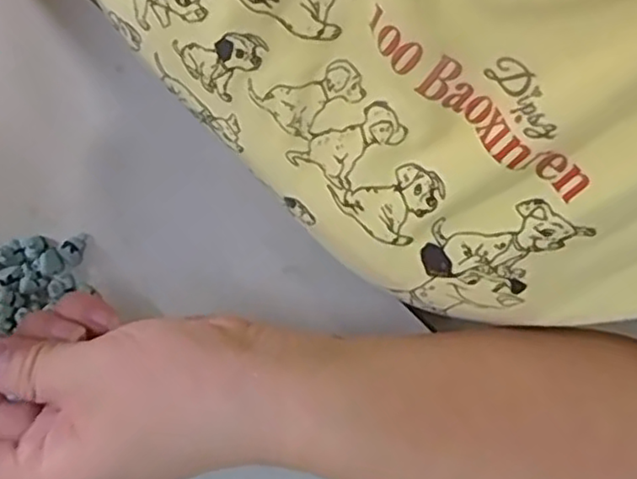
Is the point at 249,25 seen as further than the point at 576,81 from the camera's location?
Yes

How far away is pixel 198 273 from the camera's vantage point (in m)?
0.321

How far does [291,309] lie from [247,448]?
100 mm

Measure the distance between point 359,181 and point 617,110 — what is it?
3.45 inches

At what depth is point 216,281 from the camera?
0.321 meters

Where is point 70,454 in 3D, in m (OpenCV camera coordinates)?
(-0.081, 0.070, 0.219)

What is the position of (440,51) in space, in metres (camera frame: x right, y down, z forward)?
(0.036, -0.056, 0.198)

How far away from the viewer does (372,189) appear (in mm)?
242

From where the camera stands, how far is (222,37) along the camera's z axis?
232mm

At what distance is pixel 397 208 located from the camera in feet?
0.784

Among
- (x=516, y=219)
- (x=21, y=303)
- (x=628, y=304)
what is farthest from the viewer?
(x=21, y=303)

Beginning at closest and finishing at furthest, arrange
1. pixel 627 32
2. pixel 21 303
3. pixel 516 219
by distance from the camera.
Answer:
pixel 627 32 → pixel 516 219 → pixel 21 303

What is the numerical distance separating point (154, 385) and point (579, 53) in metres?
0.160

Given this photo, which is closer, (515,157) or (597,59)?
(597,59)

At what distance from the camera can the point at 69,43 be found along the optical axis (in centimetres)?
31.1

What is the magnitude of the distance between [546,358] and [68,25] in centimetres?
25.8

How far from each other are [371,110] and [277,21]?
44mm

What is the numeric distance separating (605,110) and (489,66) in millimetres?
34

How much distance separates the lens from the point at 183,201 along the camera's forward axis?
0.325 metres

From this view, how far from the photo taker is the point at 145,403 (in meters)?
0.214

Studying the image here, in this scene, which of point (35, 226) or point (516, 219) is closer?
point (516, 219)

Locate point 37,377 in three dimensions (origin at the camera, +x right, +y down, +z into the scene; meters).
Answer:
(-0.096, 0.047, 0.226)

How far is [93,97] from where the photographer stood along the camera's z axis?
319 mm
